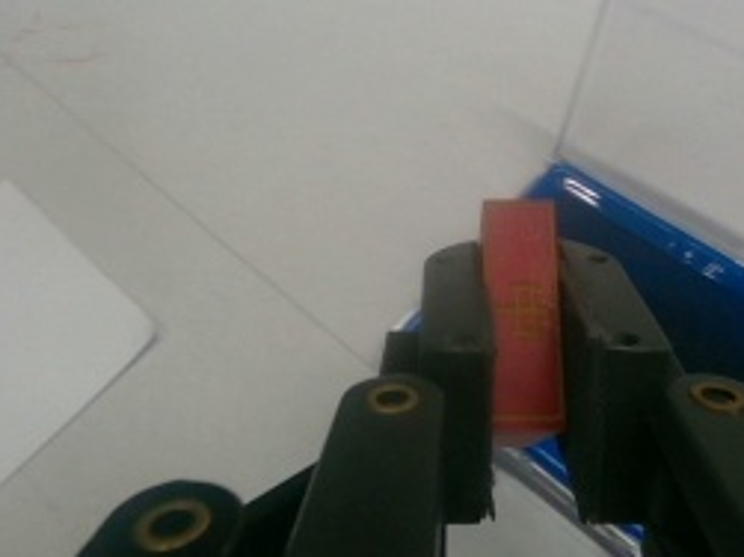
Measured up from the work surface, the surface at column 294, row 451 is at 0.0 inches.
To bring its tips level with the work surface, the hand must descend 3.4 inches.
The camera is 7.4 inches above the work surface.
